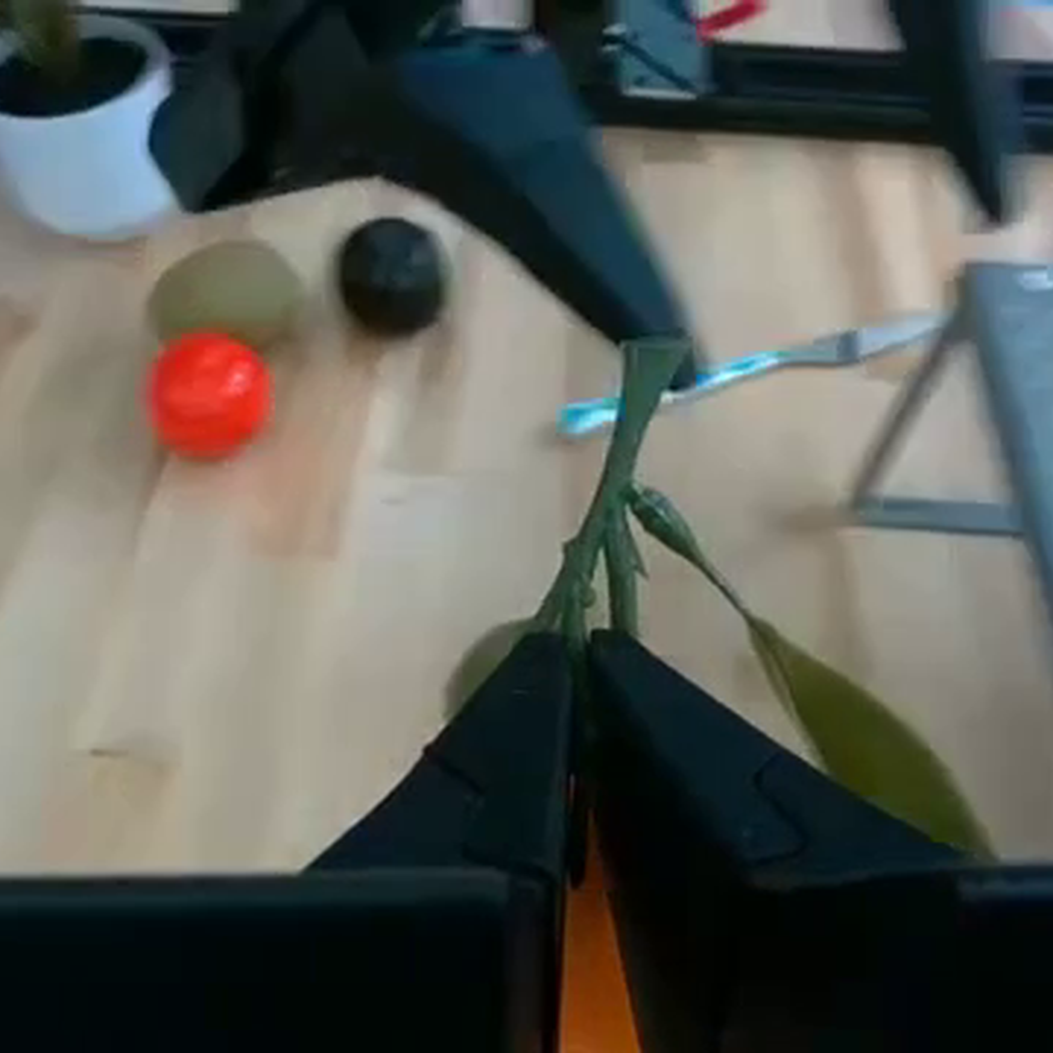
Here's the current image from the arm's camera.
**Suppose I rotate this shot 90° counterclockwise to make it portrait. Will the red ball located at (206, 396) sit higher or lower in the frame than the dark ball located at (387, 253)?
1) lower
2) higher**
1

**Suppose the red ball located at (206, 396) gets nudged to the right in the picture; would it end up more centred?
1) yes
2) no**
1

